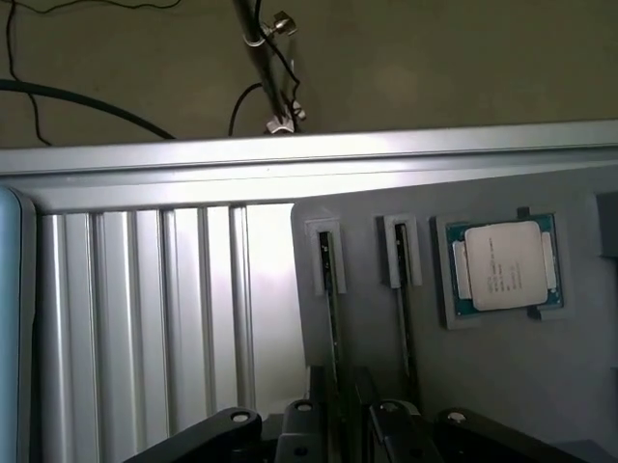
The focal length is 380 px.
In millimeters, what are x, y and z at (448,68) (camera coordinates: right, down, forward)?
(398, -474, 1070)

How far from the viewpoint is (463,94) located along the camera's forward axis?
3.499 ft

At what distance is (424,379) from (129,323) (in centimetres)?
16.4

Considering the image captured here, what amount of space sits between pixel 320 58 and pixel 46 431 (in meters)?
1.073

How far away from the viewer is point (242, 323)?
213mm

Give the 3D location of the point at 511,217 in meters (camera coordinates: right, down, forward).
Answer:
(0.106, -0.010, 0.197)

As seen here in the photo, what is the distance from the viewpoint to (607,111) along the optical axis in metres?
1.054

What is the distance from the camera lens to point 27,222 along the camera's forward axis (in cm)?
19.5

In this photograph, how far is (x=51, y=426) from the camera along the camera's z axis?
209mm

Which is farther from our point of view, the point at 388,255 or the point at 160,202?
the point at 160,202

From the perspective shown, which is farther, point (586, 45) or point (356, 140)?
point (586, 45)

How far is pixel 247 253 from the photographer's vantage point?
0.213 meters

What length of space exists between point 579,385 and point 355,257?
137mm

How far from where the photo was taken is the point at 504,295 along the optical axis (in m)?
0.188

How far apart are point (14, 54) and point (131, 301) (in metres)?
1.279

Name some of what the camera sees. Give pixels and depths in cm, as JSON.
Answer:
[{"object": "ribbed aluminium tabletop", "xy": [145, 319], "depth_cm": 21.2}, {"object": "grey holder plate", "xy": [482, 387], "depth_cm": 20.0}, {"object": "ram", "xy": [331, 289], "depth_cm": 18.2}, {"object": "grey tray", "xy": [542, 376], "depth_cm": 20.0}, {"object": "processor", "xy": [502, 265], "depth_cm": 18.8}]

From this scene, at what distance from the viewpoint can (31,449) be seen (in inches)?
7.66

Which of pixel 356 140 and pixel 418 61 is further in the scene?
pixel 418 61
